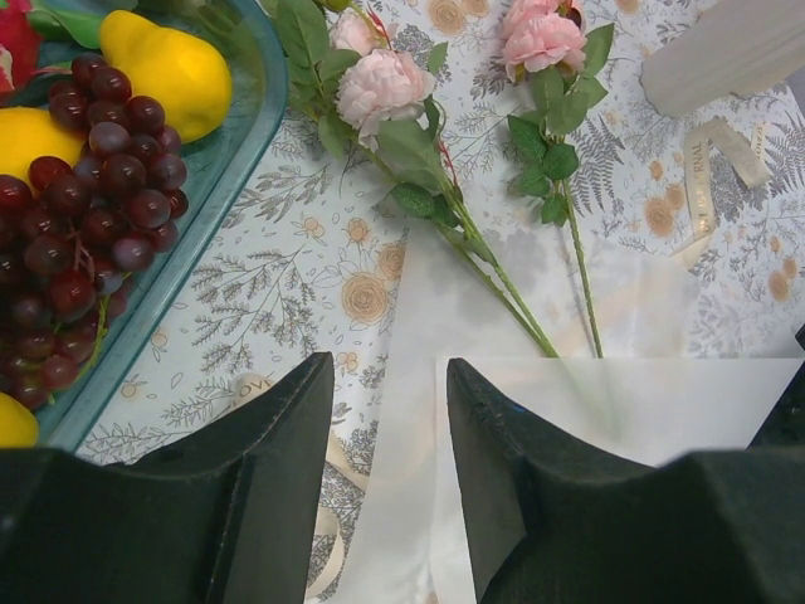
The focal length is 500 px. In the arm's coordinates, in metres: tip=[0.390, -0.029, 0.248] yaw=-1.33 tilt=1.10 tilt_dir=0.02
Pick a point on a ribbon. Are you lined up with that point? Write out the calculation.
Ribbon: pixel (249, 384)
Where the gripper would land if lowered vertically: (264, 383)
Offset right in the image ≈ -0.011 m
Offset up in the image ≈ -0.001 m
Image right, in the arm's axes = (cos(yaw), sin(yaw)) = (cos(-1.33), sin(-1.33)) = (0.238, -0.971)
Image up, in the arm's axes = (-sin(yaw), cos(yaw)) = (0.971, 0.238)
Move = offset right × image right + offset up × image up = -0.011 × (0.238, -0.971) + (-0.001) × (0.971, 0.238) = (-0.004, 0.010) m
New position = tip + move = (0.390, -0.029) + (-0.004, 0.010) = (0.386, -0.019) m
Distance to move = √((-0.004)² + 0.010²) = 0.011 m
Lined up (within 0.02 m)? 0.011 < 0.02, so yes
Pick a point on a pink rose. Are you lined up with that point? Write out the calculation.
Pink rose: pixel (384, 87)
Where the gripper would land if lowered vertically: (264, 383)
Offset right in the image ≈ 0.055 m
Offset up in the image ≈ 0.201 m
Image right, in the arm's axes = (cos(yaw), sin(yaw)) = (cos(-1.33), sin(-1.33)) = (0.238, -0.971)
Image up, in the arm's axes = (-sin(yaw), cos(yaw)) = (0.971, 0.238)
Move = offset right × image right + offset up × image up = 0.055 × (0.238, -0.971) + 0.201 × (0.971, 0.238) = (0.208, -0.006) m
New position = tip + move = (0.390, -0.029) + (0.208, -0.006) = (0.598, -0.035) m
Distance to move = √(0.208² + (-0.006)²) = 0.208 m
Lined up (within 0.02 m)? 0.208 ≥ 0.02, so no
